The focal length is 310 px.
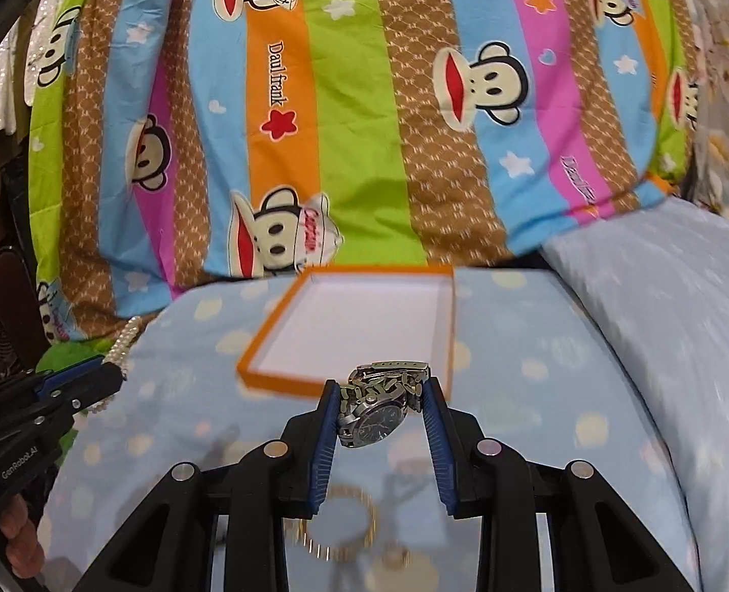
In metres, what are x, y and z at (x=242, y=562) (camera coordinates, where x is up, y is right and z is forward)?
(-0.045, -0.022, 0.036)

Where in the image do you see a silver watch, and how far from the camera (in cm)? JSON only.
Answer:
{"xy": [381, 403], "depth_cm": 11.4}

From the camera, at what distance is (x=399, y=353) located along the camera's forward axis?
325mm

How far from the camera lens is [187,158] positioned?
22.22 inches

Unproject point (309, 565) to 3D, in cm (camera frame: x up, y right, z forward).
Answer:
(-18.7, -4.2, 15.7)

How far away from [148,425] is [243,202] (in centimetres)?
38.8

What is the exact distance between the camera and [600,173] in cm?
45.9

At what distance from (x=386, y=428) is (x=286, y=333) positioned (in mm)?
280

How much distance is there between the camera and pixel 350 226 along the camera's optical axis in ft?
1.76

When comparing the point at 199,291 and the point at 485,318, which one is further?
the point at 199,291

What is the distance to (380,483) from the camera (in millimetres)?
208

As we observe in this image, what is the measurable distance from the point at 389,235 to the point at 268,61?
440mm

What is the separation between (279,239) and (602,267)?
19.92 inches

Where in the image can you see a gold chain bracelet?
(340, 524)

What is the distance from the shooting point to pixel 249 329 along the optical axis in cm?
39.4

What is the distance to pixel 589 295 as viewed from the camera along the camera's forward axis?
1.012 feet

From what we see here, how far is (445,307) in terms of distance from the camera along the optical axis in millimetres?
375

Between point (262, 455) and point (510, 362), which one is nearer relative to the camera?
point (262, 455)

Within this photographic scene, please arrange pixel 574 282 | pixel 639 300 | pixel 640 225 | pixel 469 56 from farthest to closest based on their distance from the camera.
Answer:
1. pixel 469 56
2. pixel 640 225
3. pixel 574 282
4. pixel 639 300
